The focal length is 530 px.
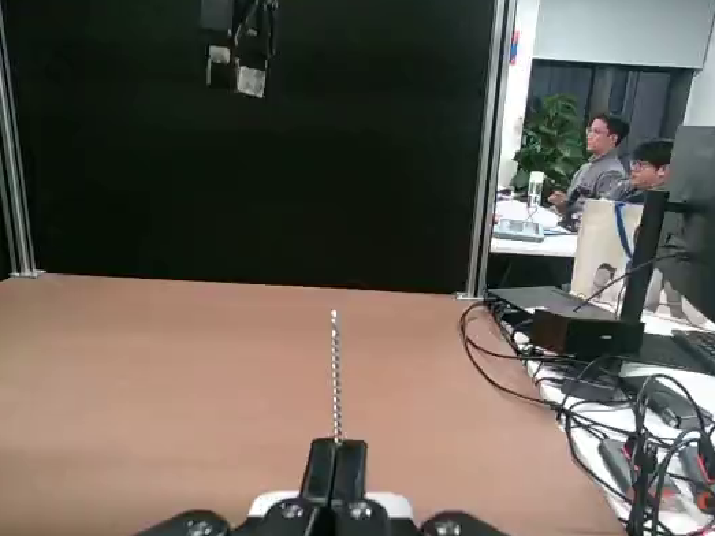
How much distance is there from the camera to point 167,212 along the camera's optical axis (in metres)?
1.331

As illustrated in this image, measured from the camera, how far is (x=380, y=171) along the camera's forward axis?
1.277 m

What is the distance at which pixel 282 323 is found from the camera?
112.4 cm

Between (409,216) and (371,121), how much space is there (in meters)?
0.245

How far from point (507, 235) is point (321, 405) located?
4.827 ft

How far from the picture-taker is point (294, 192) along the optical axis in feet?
4.268

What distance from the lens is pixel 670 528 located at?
57.4 cm

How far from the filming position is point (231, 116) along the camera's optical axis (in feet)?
4.138

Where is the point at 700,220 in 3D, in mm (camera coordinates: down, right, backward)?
(-85, 620, -935)

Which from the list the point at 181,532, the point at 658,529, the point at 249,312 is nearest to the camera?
the point at 181,532

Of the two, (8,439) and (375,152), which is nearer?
(8,439)

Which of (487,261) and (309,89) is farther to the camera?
(487,261)

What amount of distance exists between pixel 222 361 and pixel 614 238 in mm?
1028

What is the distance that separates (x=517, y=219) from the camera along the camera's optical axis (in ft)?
7.976

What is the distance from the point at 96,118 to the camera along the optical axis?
127.8cm

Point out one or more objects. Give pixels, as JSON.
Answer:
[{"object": "thin test tube brush", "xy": [335, 378]}]

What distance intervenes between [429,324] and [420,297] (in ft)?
0.603

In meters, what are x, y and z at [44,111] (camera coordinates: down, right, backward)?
(-0.373, -0.744, -1.279)
